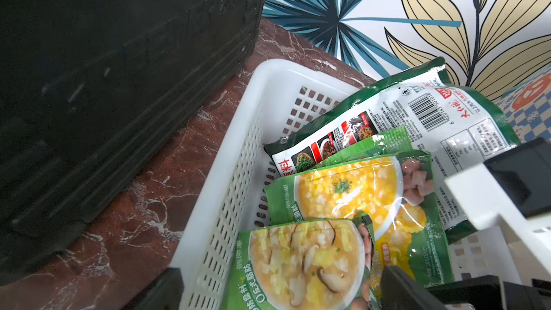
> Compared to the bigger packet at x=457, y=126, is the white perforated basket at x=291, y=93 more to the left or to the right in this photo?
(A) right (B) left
B
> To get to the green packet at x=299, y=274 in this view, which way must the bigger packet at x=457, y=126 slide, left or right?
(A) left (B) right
A
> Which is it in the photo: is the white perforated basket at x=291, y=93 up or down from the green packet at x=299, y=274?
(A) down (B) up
B
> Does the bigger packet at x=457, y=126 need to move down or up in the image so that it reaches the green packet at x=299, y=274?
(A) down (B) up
A
